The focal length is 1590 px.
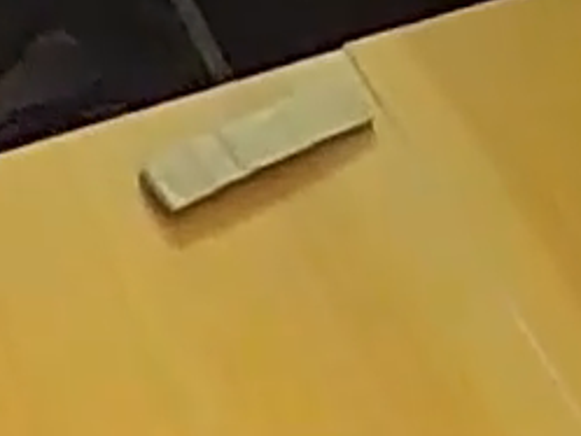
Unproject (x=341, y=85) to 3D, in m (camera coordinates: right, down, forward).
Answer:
(0.019, -0.048, 0.577)

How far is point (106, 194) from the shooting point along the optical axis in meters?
0.548

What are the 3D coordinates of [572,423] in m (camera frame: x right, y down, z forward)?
(0.095, 0.069, 0.546)

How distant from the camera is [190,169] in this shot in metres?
0.546

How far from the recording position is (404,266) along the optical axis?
1.811 feet

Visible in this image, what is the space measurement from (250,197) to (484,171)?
85 mm

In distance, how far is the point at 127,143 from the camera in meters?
0.562

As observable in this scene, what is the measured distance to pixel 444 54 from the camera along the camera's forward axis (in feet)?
1.954

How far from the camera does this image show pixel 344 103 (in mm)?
573

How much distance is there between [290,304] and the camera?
53.2cm

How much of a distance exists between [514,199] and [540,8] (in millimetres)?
87

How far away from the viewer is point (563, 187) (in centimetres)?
56.9

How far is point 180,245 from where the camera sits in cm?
54.2

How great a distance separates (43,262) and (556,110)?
0.196m

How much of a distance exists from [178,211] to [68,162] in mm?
46

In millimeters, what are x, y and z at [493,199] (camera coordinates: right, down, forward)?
(72, -7, 567)

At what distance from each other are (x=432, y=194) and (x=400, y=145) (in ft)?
0.076

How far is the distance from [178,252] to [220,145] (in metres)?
0.042
